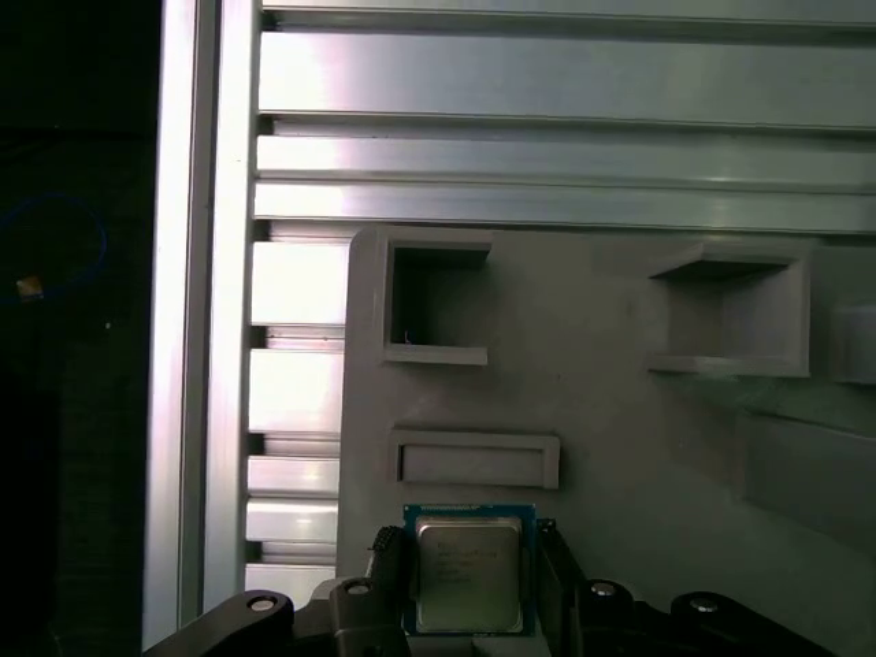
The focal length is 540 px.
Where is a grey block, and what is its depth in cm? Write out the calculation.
Location: (734, 297)
Edge pixels: (664, 305), (808, 309)
Span in pixels = sqrt((808 - 664)^2 + (309 - 305)^2) = 144 px
Actual span: about 4.7 cm
Distance = focal length * actual span / span in pixels = 540 * 4.7 / 144 = 17.6 cm
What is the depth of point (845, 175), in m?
0.203
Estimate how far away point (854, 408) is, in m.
0.195
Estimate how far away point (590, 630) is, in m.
0.097
